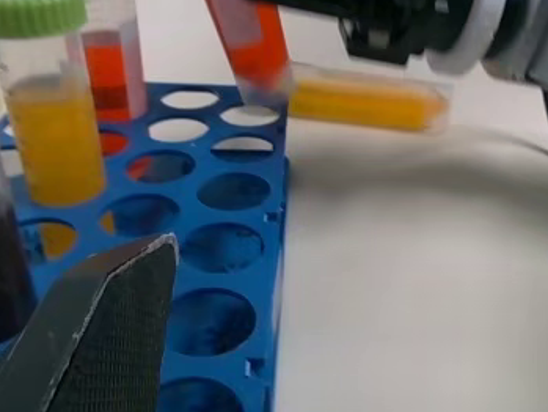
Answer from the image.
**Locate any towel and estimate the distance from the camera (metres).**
Not visible.

**So is the spot at pixel (531,120) further from the camera than 0.9m, would you say? Write 1 for yes and 0 for no.**
0

**Depth ordering question: the spot at pixel (289,379) in front of the yellow-filled tube at (368,101) relative to the camera? Write 1 for yes and 0 for no.**
1

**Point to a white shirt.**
Not found.

